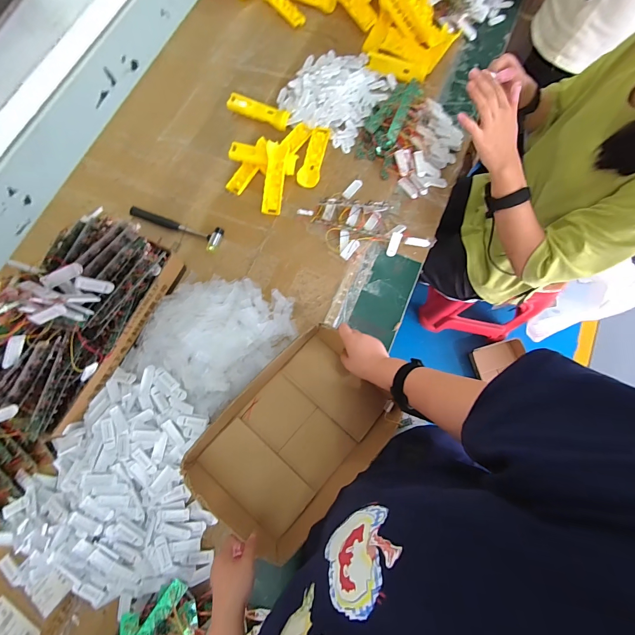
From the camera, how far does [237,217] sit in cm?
78.3

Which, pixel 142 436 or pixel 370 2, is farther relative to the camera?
pixel 370 2

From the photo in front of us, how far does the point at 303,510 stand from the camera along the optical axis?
61.5 cm

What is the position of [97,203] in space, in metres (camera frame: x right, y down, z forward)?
(-0.557, -0.290, 0.825)

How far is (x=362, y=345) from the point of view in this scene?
57.8cm

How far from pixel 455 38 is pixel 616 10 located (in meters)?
0.369

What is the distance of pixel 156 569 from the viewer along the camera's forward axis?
59.1 centimetres

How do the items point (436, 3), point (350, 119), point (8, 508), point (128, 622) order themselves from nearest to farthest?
1. point (128, 622)
2. point (8, 508)
3. point (350, 119)
4. point (436, 3)

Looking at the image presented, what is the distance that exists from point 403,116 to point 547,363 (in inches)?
27.36

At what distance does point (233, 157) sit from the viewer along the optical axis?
788 millimetres

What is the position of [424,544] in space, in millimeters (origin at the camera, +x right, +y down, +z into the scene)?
(72, 152, 217)

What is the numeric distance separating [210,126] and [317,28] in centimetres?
44.5

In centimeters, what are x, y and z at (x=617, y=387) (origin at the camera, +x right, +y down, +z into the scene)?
(24.0, 5.6, 26.0)

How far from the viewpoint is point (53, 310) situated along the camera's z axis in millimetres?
528

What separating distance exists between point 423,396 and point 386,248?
0.413 m

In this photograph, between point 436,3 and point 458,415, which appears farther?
point 436,3

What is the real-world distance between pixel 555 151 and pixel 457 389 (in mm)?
674

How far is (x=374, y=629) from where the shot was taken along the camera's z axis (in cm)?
20.1

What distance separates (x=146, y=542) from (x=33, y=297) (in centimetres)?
47.2

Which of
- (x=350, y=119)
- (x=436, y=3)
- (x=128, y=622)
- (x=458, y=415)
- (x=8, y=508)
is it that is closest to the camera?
(x=458, y=415)

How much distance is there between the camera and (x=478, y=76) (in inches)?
21.21

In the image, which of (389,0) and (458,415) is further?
(389,0)

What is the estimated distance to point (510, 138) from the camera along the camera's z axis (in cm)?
57.3
